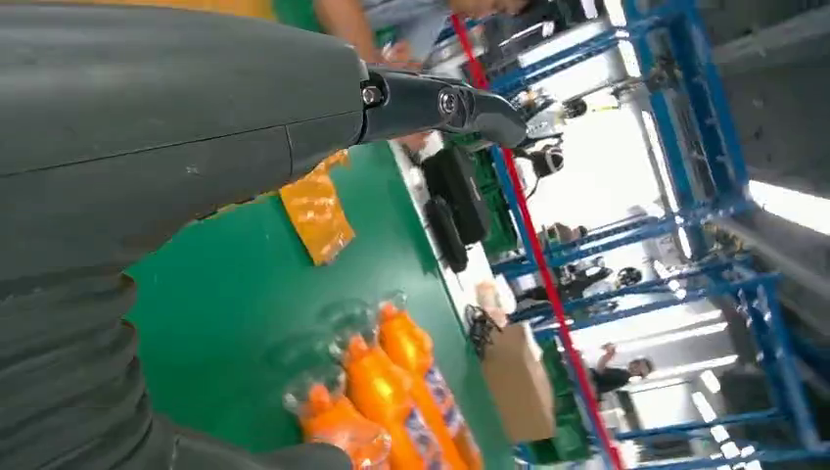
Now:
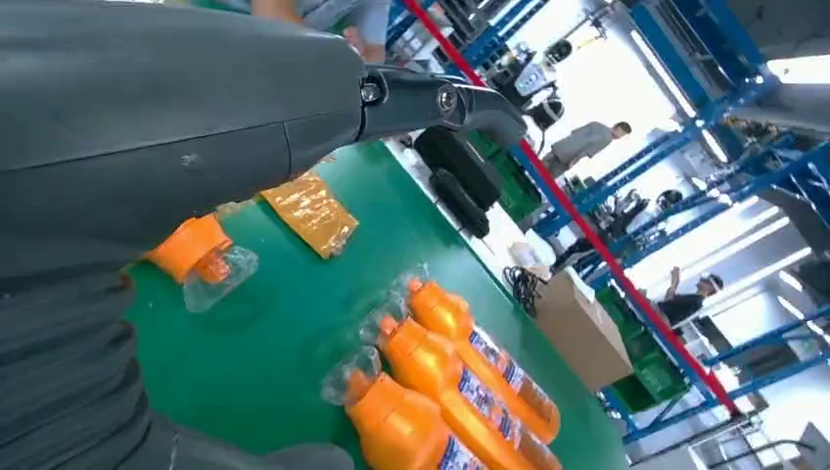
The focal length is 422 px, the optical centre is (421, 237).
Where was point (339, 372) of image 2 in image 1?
[304, 384]
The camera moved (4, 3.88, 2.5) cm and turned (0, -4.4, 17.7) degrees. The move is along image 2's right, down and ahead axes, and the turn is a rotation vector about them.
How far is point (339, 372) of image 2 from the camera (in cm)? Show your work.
In image 1: (304, 384)
Lens distortion: small
Without the rotation = (304, 384) rotated by (0, 4.4, -17.7) degrees = (387, 405)
Parallax in x = 387 - 339 = 48 px
Pixels from centre = 387 - 421 = -34 px
Depth = (focal length * move right - pixels from centre * move ahead) / parallax = (422 * 4 - (-34) * 2.5) / 48 = (1688 - (-85)) / 48 = 1773 / 48 = 36.9 cm
